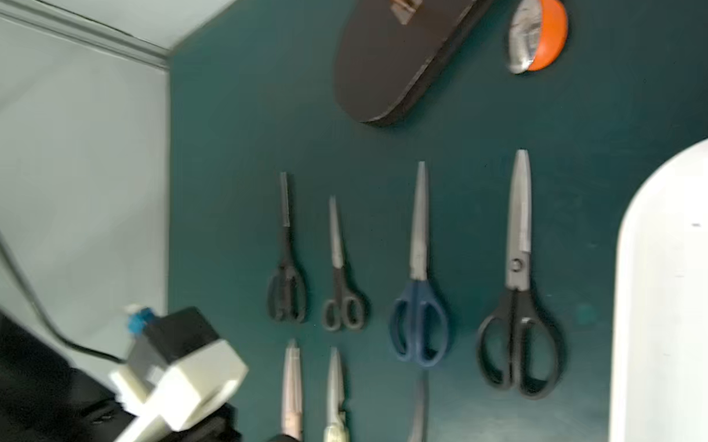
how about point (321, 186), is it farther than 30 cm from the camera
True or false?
true
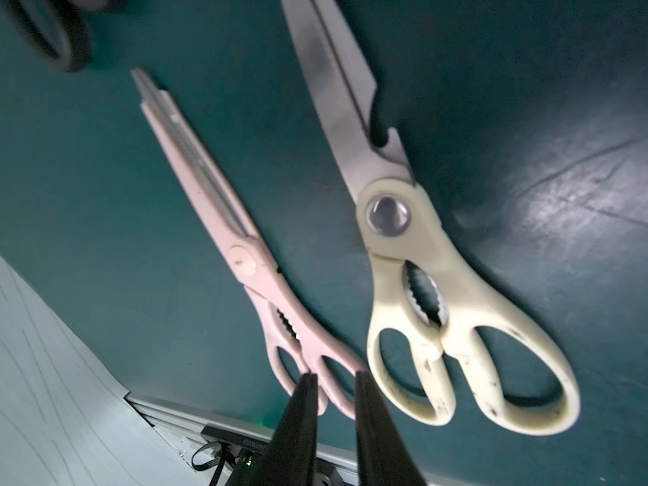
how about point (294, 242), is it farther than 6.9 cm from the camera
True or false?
true
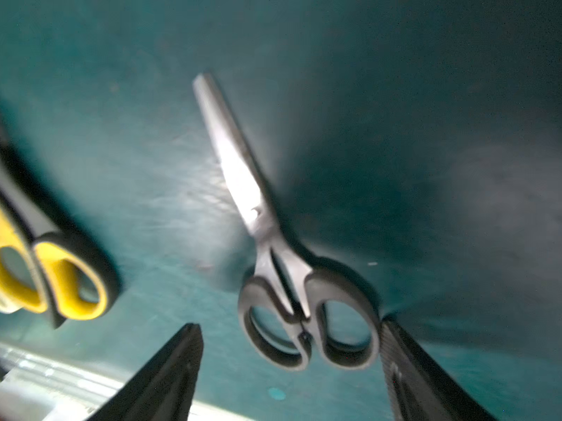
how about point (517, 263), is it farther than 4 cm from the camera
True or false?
true
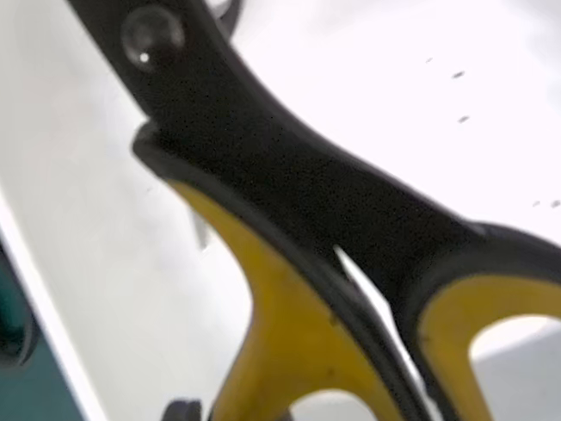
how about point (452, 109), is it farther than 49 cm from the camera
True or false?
false
